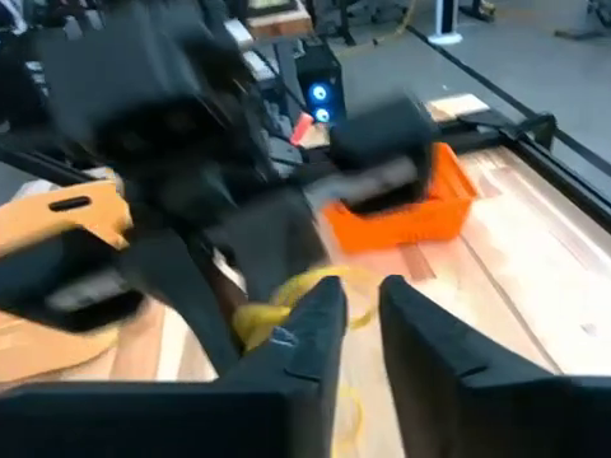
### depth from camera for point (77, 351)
36.1 cm

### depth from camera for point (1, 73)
148.3 cm

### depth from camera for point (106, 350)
38.4 cm

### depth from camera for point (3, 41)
138.4 cm

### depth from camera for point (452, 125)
58.4 cm

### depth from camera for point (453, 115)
64.3 cm

